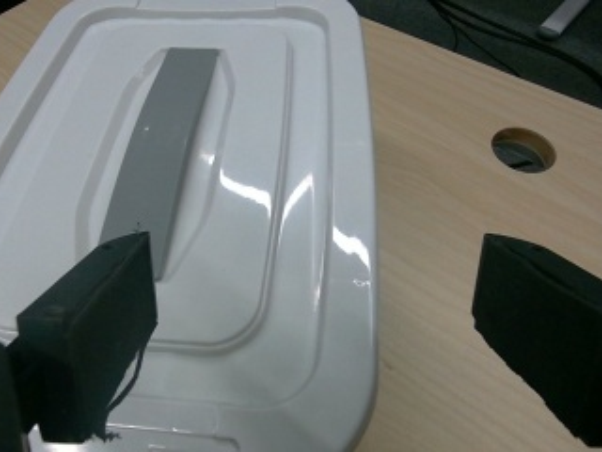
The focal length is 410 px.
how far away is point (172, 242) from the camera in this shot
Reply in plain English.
Looks like 14.4 centimeters.
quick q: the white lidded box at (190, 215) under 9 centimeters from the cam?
No.
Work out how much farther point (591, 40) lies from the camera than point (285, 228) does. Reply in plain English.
Around 130.1 centimeters deeper.
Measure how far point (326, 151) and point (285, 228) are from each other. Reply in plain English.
About 4.0 centimeters.
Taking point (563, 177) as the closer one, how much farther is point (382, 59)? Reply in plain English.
I'd say 7.8 centimeters.
